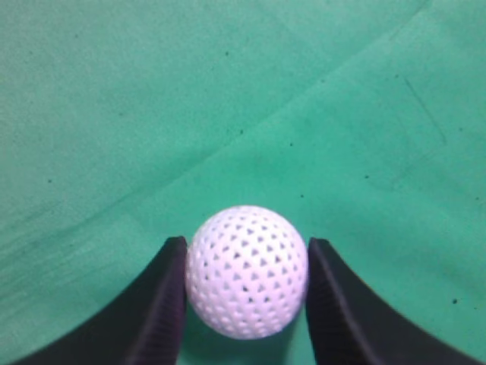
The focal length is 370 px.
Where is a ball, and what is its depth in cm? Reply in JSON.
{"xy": [247, 271], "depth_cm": 9.9}
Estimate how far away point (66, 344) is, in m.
0.07
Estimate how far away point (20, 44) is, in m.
0.13
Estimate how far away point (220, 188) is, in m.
0.14
